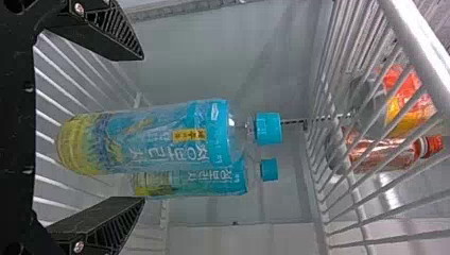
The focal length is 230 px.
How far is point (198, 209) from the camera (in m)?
0.451
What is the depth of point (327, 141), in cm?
32.0
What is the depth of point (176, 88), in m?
0.375
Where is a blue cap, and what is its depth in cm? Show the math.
Location: (267, 122)
Edge pixels: (268, 113), (268, 143)
Size in the image = 143 - 113 = 30 px
Actual size: about 2.9 cm
Distance from the camera = focal length * actual size / size in the image = 230 * 2.9 / 30 = 22.2 cm
